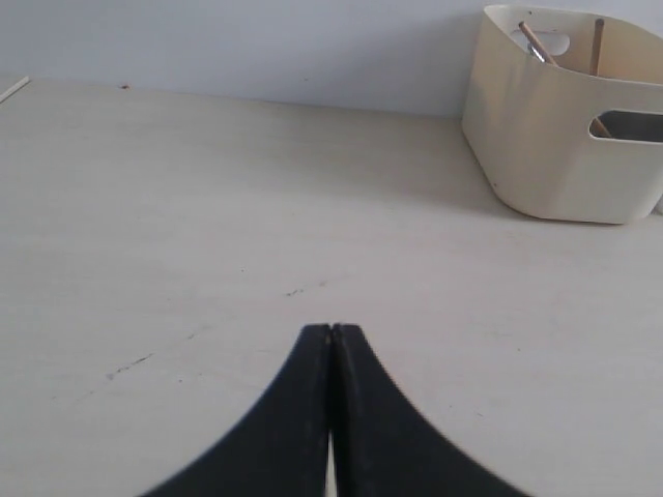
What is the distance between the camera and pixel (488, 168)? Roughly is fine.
approx. 0.53 m
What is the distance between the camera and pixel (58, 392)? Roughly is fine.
approx. 0.30 m
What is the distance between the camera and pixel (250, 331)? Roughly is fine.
approx. 0.35 m
